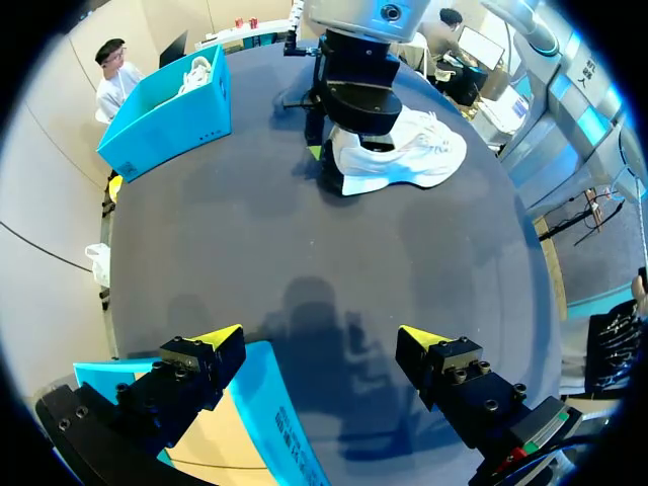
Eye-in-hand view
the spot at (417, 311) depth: 0.283m
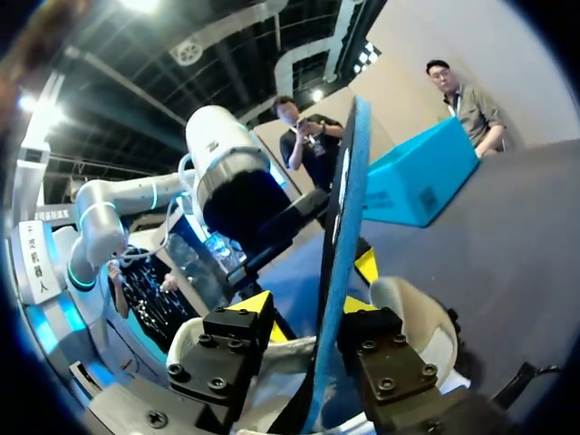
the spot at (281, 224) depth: 0.174m
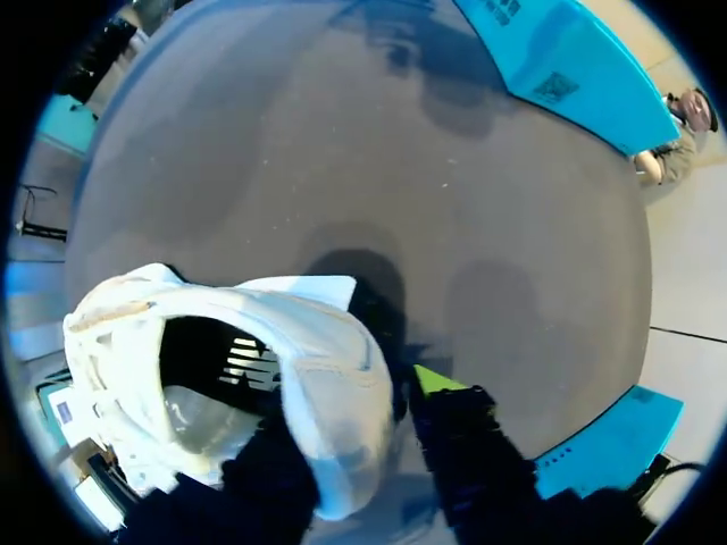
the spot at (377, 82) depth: 0.152m
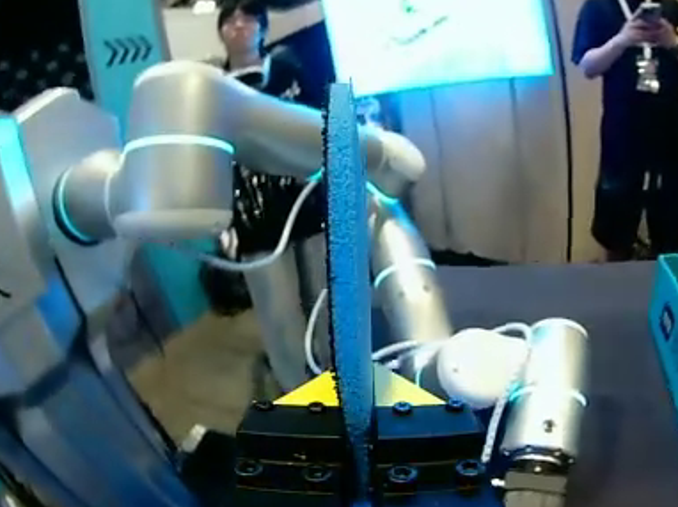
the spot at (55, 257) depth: 0.428m
